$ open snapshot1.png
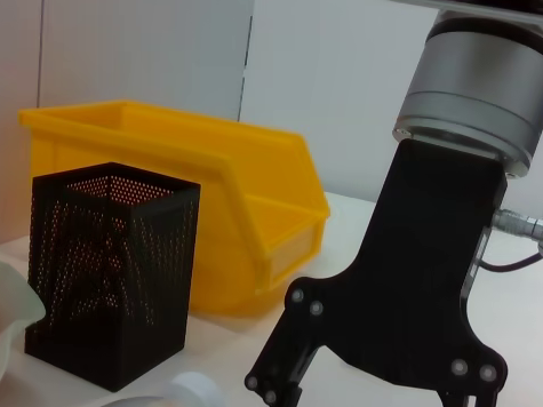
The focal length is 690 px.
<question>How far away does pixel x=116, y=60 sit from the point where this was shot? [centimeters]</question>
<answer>Around 67.1 cm.</answer>
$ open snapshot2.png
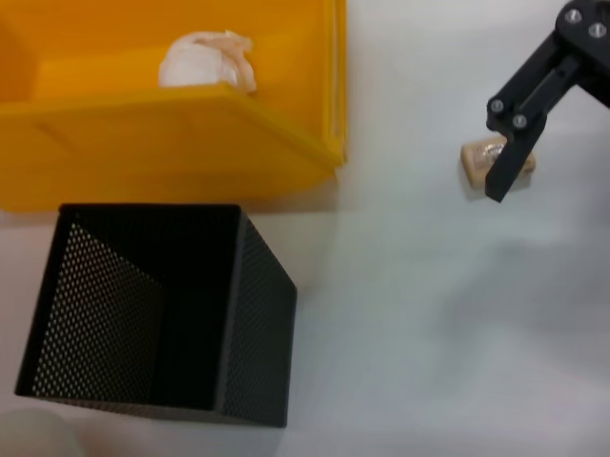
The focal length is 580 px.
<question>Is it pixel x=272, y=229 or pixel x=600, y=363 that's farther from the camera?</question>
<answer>Pixel x=272, y=229.</answer>
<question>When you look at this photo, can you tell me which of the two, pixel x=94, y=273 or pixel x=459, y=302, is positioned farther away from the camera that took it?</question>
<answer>Pixel x=459, y=302.</answer>
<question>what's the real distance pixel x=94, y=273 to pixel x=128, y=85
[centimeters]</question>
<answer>Around 17.7 cm.</answer>
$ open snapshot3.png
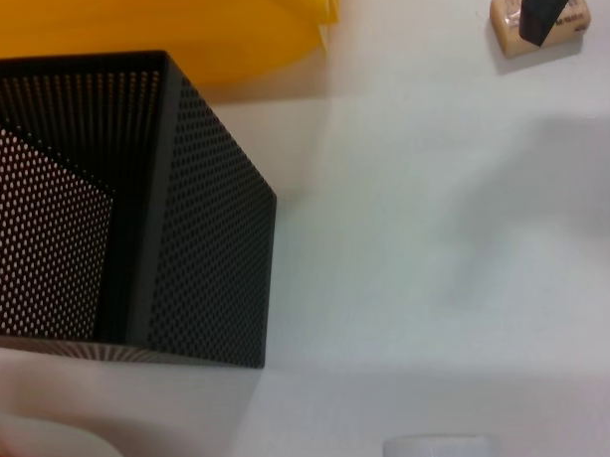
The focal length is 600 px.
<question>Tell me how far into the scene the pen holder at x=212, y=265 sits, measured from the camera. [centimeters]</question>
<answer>Around 17.8 cm.</answer>
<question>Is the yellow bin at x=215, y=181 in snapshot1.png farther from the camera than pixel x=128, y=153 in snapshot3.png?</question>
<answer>Yes.</answer>
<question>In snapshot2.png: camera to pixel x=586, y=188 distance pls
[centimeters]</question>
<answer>Around 30.2 cm.</answer>
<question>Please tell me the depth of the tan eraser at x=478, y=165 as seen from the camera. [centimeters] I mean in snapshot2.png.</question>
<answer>Around 30.4 cm.</answer>
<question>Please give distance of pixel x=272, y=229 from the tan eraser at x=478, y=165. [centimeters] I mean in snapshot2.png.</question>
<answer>Around 11.5 cm.</answer>
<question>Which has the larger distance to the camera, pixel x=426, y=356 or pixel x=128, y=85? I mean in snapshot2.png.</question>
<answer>Pixel x=128, y=85.</answer>
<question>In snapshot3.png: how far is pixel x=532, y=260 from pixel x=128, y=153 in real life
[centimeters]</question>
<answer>Around 15.0 cm.</answer>
